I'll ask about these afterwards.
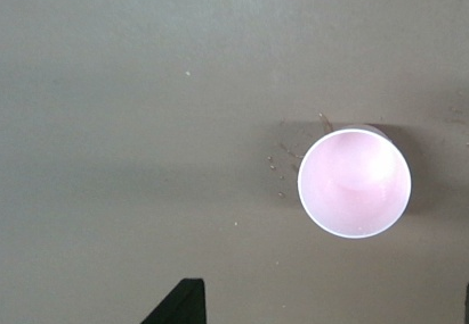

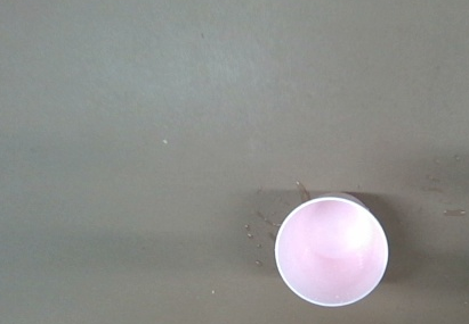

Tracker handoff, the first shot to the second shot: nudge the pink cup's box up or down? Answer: down
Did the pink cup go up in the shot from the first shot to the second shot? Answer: no
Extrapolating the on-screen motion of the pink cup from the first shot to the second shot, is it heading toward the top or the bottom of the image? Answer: the bottom
